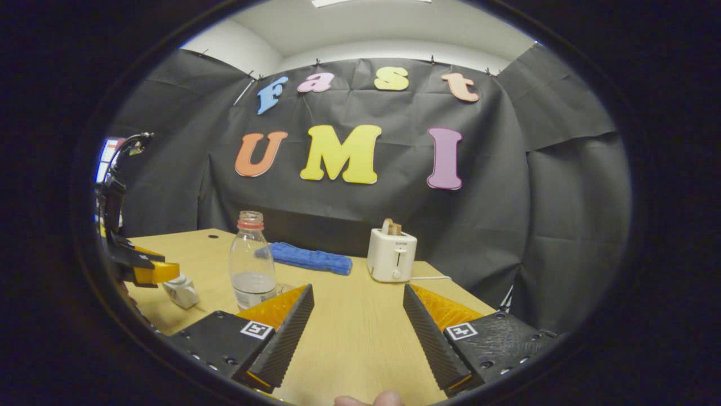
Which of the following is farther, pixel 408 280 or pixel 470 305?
pixel 408 280

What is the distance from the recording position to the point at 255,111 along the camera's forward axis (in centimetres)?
90.0

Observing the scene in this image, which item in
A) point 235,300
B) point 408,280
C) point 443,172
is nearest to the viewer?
point 235,300

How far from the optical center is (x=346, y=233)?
0.74 meters

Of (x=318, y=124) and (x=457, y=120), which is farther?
(x=318, y=124)

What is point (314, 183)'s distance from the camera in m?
0.77

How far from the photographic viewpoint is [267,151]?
0.83m

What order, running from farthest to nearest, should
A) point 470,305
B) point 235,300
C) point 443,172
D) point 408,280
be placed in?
1. point 443,172
2. point 408,280
3. point 470,305
4. point 235,300

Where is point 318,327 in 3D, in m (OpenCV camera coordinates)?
(-0.080, 0.250, 0.254)

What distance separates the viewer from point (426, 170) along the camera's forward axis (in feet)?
2.29

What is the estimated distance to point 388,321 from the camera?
296 mm

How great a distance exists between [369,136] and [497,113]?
2.401 ft

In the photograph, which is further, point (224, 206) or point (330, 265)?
point (224, 206)

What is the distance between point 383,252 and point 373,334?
11.26 inches

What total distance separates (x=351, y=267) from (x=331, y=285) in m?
0.16

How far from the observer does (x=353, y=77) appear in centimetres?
84.9

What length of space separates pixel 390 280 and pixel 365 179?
1.490 ft

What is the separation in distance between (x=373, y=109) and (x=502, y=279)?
1133mm

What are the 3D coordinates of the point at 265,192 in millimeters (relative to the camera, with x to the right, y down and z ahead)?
(-469, -83, 789)

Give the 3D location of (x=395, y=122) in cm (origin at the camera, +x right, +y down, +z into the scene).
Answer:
(15.7, -44.8, 75.5)

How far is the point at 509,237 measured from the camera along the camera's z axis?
599 millimetres

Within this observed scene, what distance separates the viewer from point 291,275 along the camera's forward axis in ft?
1.60

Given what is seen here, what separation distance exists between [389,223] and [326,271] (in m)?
0.28
